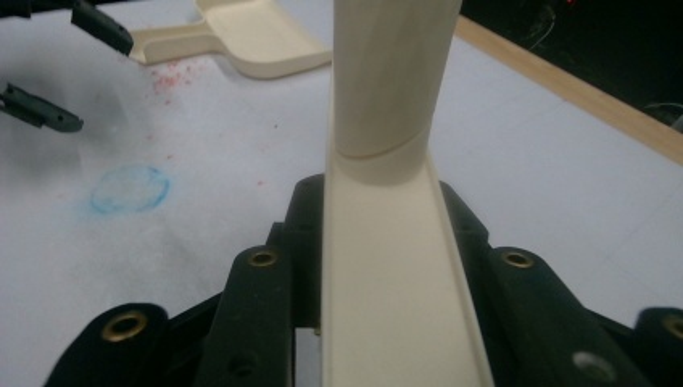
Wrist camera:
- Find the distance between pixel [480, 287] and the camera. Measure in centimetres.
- 7.3 centimetres
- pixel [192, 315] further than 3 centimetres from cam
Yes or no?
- yes
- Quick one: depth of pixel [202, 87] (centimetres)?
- 31.5 centimetres
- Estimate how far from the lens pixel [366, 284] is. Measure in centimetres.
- 7.2 centimetres
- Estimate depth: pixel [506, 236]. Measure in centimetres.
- 23.7 centimetres
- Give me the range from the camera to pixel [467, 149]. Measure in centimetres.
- 29.2 centimetres
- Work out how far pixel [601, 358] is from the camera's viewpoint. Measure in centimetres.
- 4.9 centimetres
